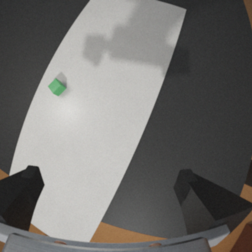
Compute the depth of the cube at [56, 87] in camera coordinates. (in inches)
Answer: Depth: 8.8 in.
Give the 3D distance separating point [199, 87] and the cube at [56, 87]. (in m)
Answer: ~0.233 m
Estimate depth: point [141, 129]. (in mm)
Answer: About 227 mm from the camera.
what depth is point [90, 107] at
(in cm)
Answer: It's 23.7 cm away.
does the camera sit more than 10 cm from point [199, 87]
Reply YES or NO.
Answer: YES
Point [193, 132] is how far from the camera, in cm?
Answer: Depth: 22.1 cm.
